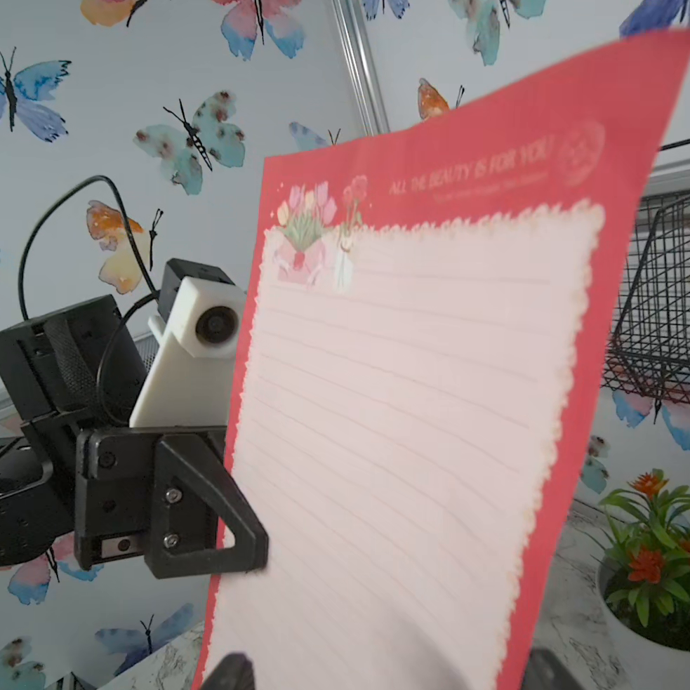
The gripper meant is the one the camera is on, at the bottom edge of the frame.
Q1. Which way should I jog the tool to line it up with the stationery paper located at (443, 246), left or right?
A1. Right!

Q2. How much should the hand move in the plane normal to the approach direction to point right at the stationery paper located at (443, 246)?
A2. It's 0.02 meters right and 0.07 meters up in the gripper's frame.

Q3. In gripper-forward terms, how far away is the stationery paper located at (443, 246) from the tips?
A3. Estimated 0.06 meters.

